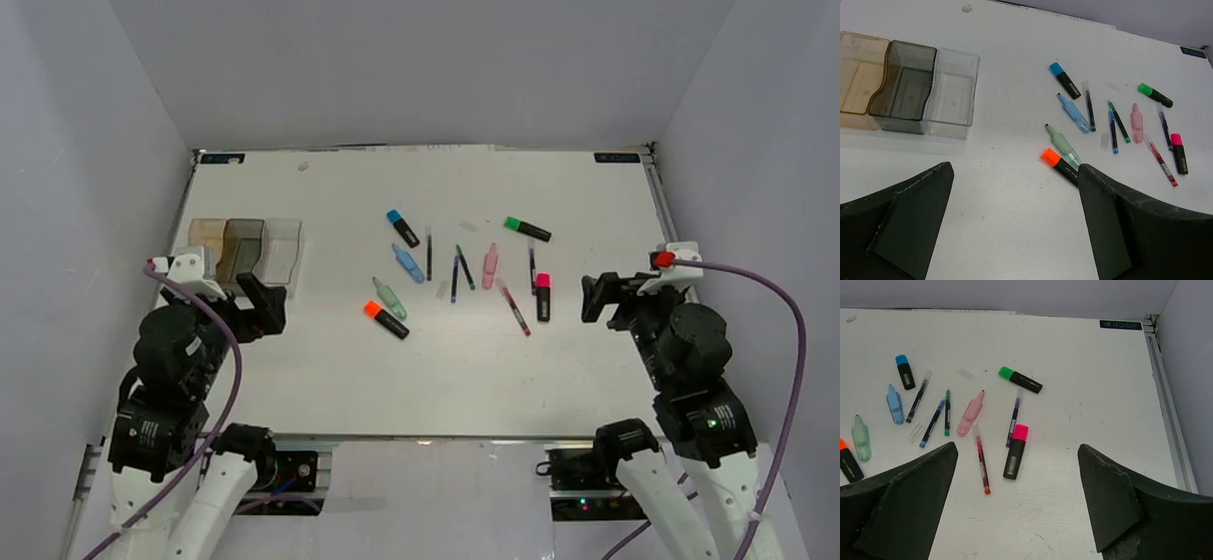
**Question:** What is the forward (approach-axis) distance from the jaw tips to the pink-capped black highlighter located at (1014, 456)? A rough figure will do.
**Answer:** 132 millimeters

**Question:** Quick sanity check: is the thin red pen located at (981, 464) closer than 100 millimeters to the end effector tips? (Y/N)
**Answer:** N

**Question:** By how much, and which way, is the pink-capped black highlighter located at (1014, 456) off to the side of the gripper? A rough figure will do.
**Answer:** 16 millimeters to the left

